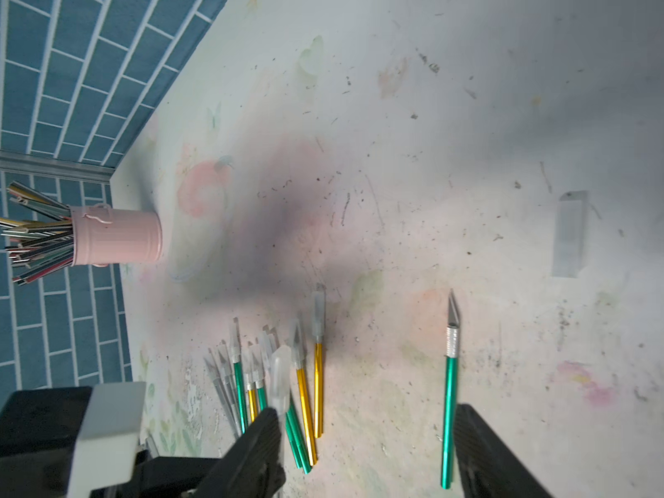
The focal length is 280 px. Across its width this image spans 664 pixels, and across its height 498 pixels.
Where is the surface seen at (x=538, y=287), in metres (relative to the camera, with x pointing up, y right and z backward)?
(-0.022, 0.129, -0.162)

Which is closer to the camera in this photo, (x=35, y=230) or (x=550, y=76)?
(x=550, y=76)

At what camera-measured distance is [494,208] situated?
0.179 metres

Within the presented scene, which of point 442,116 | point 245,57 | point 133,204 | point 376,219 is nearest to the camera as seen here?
point 442,116

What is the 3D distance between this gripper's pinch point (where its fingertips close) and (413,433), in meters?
0.166

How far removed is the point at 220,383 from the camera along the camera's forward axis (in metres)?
0.420

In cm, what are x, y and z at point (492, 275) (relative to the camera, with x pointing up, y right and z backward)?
(-1.7, 10.9, -18.0)

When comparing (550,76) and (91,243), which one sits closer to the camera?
(550,76)

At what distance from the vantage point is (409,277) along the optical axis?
22.1cm

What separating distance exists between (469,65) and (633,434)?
229 mm

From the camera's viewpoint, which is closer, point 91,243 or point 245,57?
point 245,57

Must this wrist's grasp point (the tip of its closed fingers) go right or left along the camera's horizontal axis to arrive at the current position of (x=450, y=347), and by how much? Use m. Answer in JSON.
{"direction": "right", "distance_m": 0.077}

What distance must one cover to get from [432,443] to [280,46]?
1.276 feet

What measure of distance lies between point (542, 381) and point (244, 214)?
343 millimetres

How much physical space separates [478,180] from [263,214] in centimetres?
24.3

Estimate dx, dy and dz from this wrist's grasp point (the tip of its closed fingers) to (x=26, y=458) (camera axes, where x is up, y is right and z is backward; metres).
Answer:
(-0.018, -0.120, -0.018)

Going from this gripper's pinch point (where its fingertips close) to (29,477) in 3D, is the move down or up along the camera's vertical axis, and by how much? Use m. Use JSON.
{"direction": "down", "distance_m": 0.025}

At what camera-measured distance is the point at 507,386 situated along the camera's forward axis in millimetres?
175

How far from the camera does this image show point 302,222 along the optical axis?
302mm

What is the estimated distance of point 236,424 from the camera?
39.0 centimetres

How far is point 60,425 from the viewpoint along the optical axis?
0.114m

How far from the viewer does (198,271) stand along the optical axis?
1.519 feet

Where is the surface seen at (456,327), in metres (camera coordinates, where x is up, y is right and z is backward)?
(-0.053, 0.090, -0.193)

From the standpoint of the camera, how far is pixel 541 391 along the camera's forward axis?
0.162 meters

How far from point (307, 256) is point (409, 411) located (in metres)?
0.166

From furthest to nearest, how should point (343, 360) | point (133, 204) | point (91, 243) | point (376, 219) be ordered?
point (133, 204), point (91, 243), point (343, 360), point (376, 219)

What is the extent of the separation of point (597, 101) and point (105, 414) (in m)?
0.274
